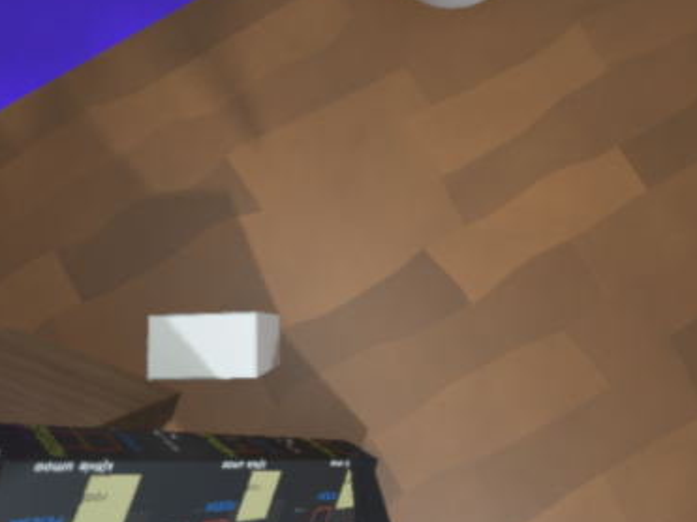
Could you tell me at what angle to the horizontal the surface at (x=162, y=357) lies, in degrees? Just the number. 0
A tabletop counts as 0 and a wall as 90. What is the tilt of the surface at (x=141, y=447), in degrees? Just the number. 90
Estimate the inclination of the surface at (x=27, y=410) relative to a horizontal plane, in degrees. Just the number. 90
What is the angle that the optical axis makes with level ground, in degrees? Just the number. 82
